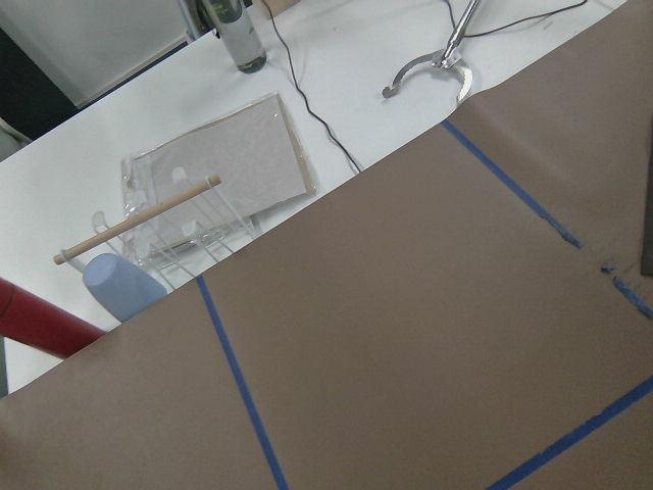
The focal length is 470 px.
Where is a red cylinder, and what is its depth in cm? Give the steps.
Location: (31, 321)
Edges: (31, 345), (52, 305)
Size in pixels = sqrt((52 - 31)^2 + (345 - 305)^2) = 45 px
True size: about 5.8 cm
Depth = focal length * true size / size in pixels = 470 * 5.8 / 45 = 60.6 cm
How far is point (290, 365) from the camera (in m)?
0.554
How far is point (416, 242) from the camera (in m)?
0.585
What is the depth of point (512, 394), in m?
0.473
